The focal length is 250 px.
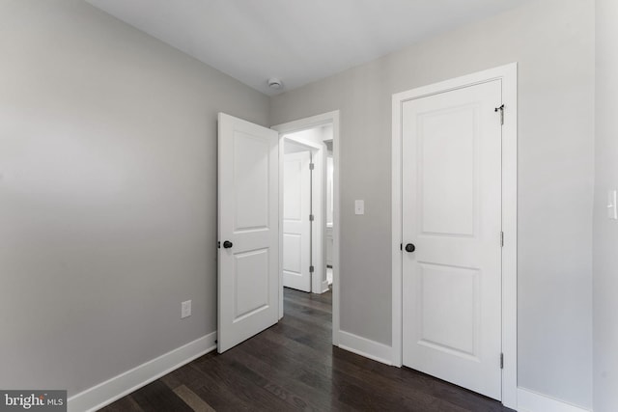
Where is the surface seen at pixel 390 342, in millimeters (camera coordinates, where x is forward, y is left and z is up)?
(2012, -644, -1074)

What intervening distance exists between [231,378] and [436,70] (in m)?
2.64

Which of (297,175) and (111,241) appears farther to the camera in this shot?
(297,175)

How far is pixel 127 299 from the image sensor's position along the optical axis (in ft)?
5.59

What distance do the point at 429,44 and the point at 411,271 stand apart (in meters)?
1.67

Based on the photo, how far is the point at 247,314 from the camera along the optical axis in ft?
7.82

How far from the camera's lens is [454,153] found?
176 cm

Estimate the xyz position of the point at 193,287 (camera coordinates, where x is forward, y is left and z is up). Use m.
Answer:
(2.09, 0.95, -0.67)

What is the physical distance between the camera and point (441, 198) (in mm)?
1805

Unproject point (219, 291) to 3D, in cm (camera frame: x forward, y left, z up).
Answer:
(215, 75, -72)

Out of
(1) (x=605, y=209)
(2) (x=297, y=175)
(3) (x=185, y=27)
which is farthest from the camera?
(2) (x=297, y=175)

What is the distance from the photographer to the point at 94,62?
1559 millimetres

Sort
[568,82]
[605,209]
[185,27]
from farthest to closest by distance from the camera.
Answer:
[185,27] > [568,82] > [605,209]

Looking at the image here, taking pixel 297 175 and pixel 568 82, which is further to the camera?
pixel 297 175

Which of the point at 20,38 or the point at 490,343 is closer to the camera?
the point at 20,38

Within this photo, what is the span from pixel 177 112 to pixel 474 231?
2.32 metres

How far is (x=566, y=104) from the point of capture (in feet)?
4.63

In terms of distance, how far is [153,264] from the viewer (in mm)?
1831

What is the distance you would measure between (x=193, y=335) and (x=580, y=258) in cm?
264

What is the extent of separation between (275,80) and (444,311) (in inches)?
94.3

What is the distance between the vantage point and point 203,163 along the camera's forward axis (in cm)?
215

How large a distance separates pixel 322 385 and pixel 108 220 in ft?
5.83

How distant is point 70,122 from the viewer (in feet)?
4.80
